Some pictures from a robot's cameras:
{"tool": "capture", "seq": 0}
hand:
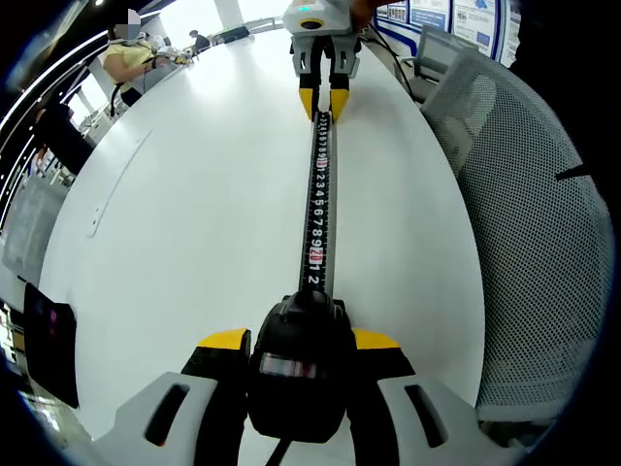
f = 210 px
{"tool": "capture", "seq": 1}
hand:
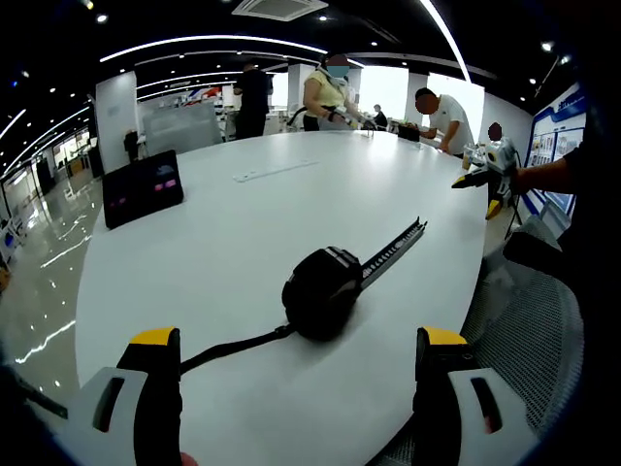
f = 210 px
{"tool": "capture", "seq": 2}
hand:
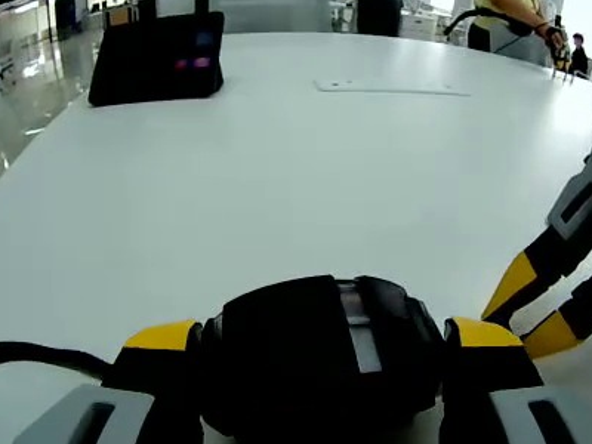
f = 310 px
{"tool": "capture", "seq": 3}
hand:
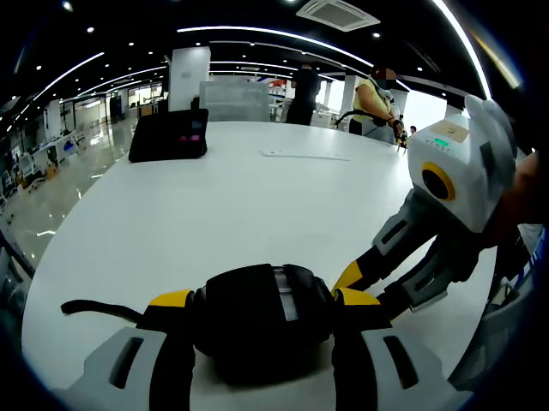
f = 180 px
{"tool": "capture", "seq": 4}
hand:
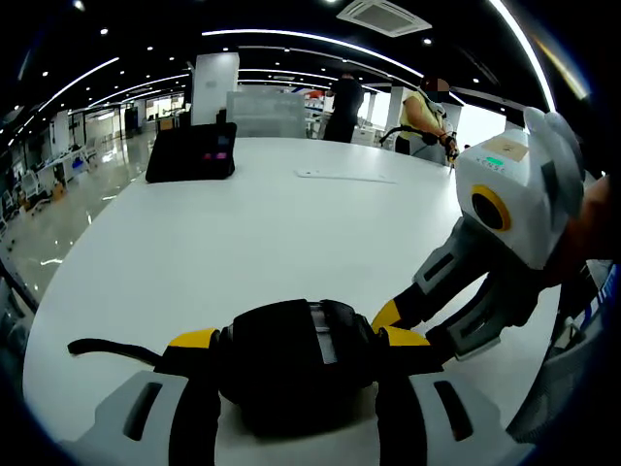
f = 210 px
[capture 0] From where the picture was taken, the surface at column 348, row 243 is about 18 cm away.
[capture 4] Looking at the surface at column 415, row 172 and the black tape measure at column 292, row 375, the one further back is the surface at column 415, row 172.
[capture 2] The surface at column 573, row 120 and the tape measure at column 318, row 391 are 80 cm apart.
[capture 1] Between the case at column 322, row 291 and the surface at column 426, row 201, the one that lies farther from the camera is the surface at column 426, row 201.
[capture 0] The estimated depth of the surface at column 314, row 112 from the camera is 25 cm.
